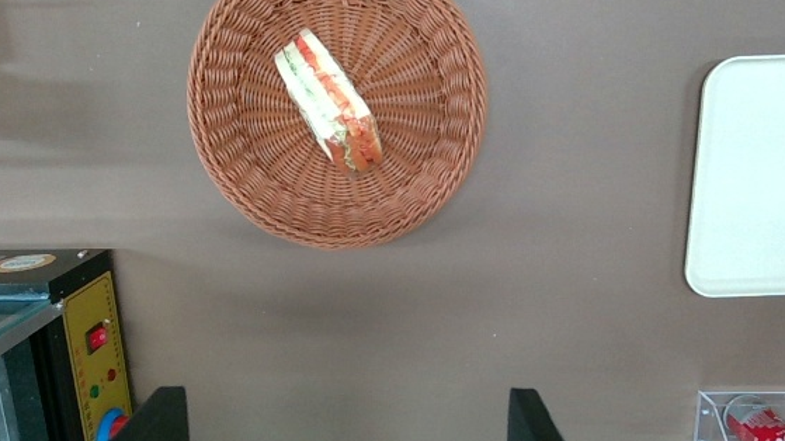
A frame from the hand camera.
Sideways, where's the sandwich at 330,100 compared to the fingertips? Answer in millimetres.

41 mm left to line up with the sandwich at 330,100.

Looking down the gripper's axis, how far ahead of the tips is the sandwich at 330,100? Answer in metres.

The sandwich at 330,100 is 0.341 m ahead.

